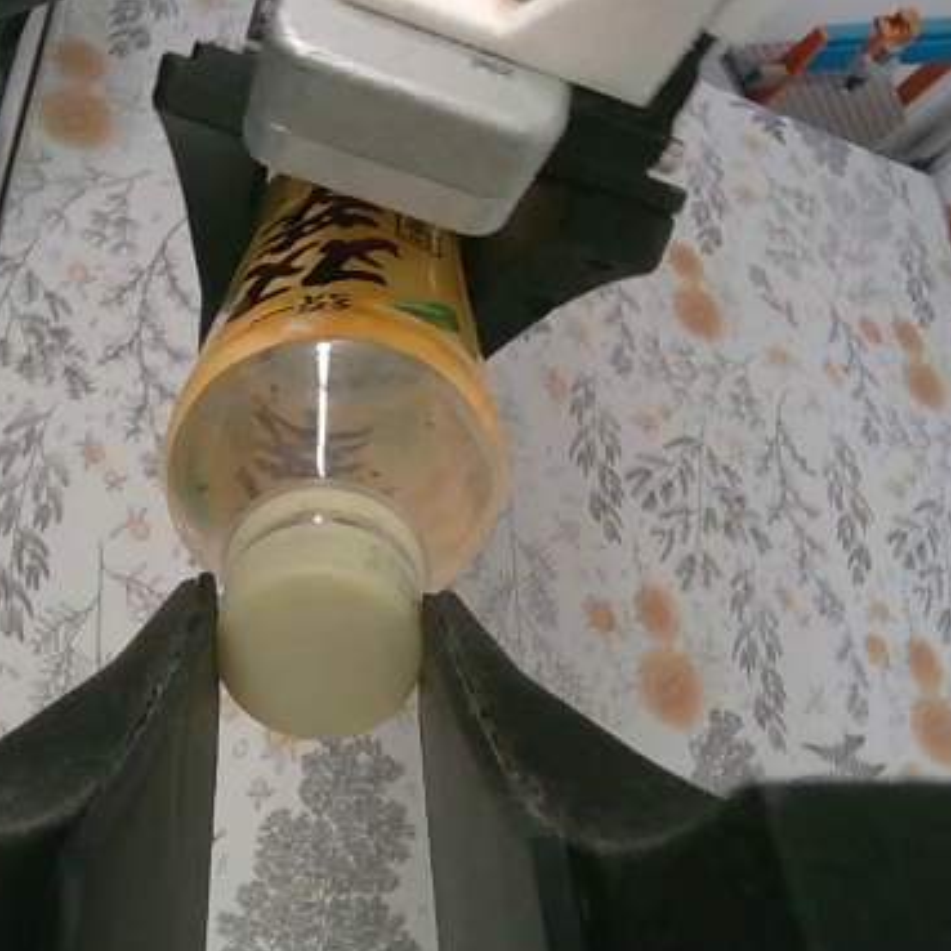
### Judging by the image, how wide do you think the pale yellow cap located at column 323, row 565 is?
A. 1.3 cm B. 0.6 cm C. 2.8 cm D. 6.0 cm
C

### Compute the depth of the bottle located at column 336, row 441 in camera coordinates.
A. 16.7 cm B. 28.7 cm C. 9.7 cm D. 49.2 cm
A

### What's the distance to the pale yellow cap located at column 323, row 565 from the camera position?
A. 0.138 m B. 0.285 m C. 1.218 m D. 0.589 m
A

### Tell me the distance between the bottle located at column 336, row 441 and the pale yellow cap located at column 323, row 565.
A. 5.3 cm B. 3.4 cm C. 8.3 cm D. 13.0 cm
B

